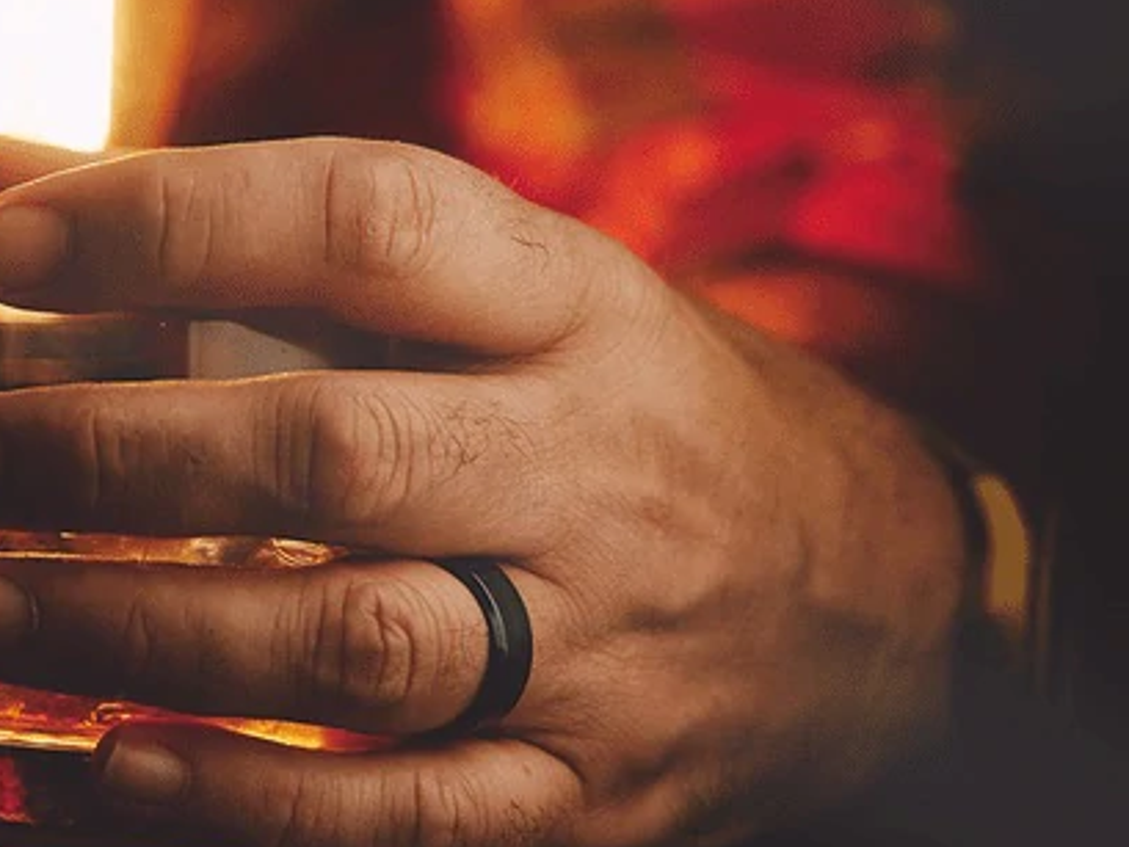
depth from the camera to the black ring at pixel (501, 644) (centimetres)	37.4
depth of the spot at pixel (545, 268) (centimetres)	39.1
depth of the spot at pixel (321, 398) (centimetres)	36.6
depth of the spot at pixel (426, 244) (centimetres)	36.4
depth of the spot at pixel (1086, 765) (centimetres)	47.6
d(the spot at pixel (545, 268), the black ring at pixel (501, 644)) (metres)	0.054
